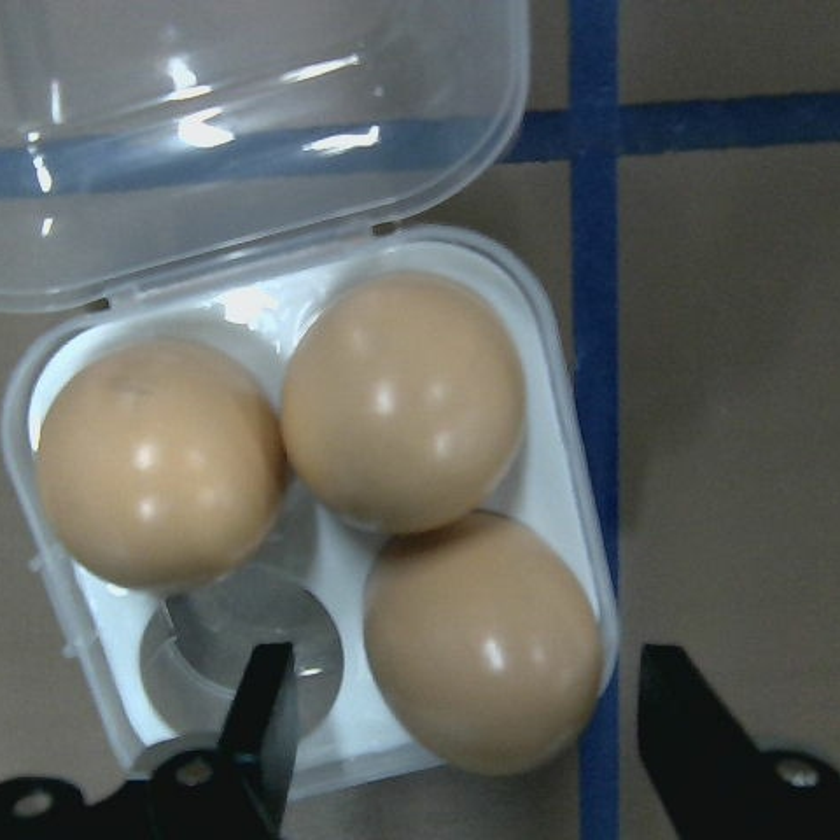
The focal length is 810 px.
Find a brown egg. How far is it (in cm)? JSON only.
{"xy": [483, 651], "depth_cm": 13.4}
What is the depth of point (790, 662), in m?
0.197
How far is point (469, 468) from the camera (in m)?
0.128
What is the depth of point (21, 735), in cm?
19.8
